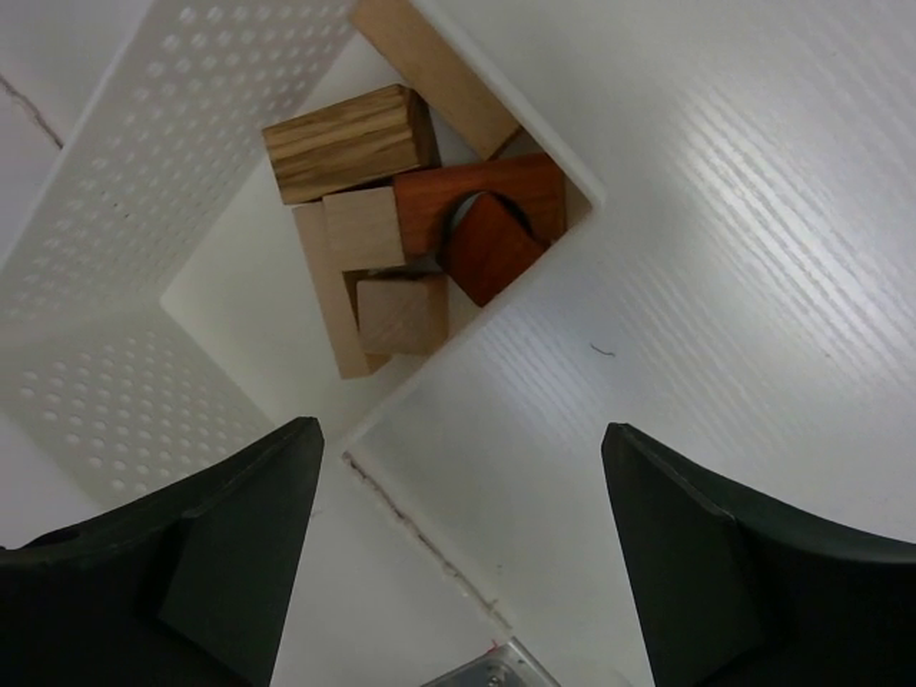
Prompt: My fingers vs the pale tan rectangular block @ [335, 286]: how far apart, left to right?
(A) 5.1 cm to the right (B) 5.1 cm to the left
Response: B

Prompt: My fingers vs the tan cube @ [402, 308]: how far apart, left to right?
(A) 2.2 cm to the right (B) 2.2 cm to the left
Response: B

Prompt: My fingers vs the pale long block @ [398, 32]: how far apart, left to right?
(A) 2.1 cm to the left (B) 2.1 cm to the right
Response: A

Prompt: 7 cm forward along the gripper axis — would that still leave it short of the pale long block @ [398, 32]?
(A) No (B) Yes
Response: B

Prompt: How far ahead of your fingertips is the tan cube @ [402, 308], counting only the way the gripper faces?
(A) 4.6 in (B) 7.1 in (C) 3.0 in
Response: C

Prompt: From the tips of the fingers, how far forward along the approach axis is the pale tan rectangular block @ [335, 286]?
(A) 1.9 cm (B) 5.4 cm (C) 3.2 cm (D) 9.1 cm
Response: D

